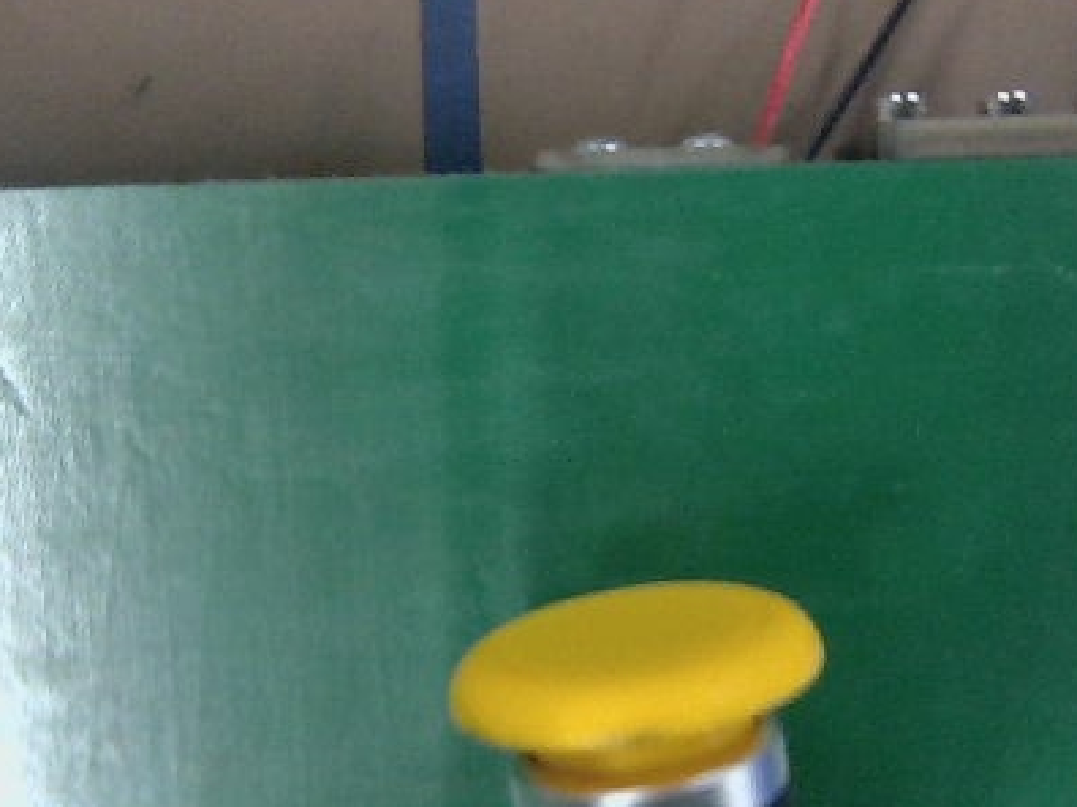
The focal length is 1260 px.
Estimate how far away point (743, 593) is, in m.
0.156
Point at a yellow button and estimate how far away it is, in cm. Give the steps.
Location: (643, 683)
Edges: (451, 708), (818, 663)
Size in pixels = √((818 − 451)² + (708 − 663)²) = 370 px
Real size ≈ 4.3 cm
Depth = focal length × real size / size in pixels = 1260 × 4.3 / 370 = 14.6 cm
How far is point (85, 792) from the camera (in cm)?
17.3
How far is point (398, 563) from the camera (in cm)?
17.2
